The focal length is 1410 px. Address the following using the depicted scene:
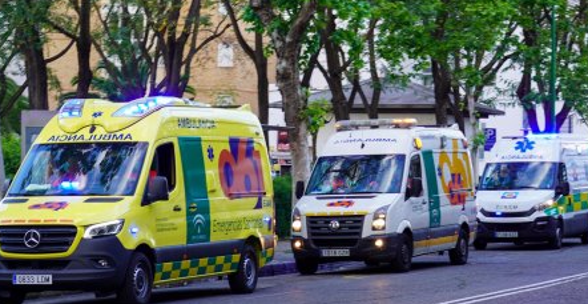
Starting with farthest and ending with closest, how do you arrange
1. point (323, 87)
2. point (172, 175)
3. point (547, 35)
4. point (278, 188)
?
point (323, 87)
point (547, 35)
point (278, 188)
point (172, 175)

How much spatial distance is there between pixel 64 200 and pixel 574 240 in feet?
78.5

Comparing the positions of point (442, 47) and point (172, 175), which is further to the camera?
point (442, 47)

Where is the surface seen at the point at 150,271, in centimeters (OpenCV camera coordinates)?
(-180, 150, 1780)

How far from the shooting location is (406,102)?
5975 centimetres

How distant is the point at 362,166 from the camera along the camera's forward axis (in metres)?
24.6

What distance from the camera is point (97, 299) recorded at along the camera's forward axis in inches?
761

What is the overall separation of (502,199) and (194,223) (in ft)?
49.5

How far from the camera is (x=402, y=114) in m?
60.3

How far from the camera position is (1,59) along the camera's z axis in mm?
43320

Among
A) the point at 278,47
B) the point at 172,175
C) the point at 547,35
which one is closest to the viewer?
the point at 172,175

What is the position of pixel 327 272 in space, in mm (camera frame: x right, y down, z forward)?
(619, 2196, 25619)

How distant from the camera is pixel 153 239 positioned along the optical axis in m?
17.8

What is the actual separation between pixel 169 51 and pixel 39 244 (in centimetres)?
2069

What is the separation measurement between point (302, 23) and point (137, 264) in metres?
11.2

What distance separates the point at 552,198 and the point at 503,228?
4.38 feet

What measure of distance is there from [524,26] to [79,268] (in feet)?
92.5

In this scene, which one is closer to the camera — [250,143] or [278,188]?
[250,143]

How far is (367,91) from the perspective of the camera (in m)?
60.6

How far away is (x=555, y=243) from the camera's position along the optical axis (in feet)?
106

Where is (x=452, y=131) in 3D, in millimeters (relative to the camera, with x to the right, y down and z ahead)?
(3091, -401, 27241)

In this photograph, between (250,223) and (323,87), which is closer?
(250,223)

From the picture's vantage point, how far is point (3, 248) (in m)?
17.1
